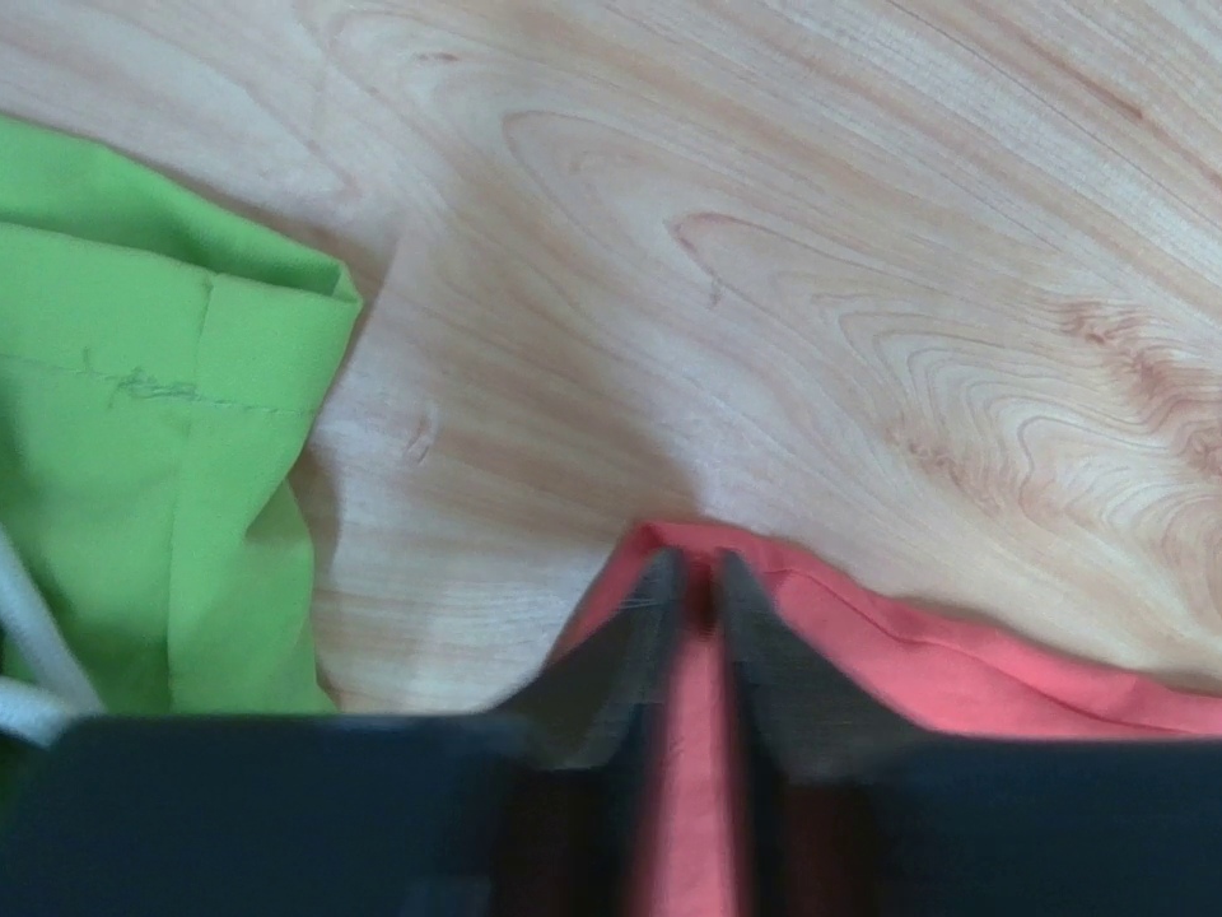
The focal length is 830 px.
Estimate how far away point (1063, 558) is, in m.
0.19
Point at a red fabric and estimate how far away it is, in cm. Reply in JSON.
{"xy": [980, 685], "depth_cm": 19.5}
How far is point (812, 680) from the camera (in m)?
0.09
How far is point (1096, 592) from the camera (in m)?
0.20
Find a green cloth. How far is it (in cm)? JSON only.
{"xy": [115, 329], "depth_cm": 10.7}
